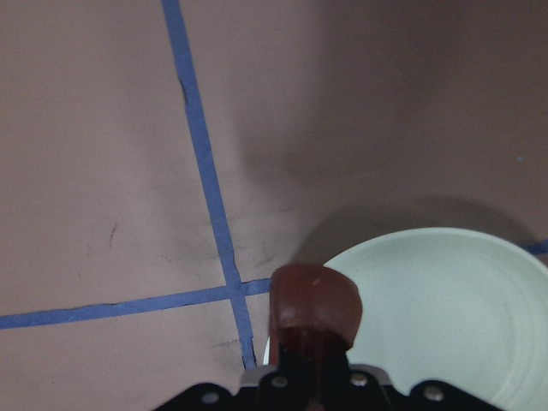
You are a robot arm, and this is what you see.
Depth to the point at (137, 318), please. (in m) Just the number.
0.273
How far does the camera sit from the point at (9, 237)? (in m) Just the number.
0.257
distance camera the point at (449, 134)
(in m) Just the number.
0.231
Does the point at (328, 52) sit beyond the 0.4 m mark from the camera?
no
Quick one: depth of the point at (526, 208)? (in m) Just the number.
0.243
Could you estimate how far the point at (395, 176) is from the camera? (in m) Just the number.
0.239
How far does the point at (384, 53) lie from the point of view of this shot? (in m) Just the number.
0.219
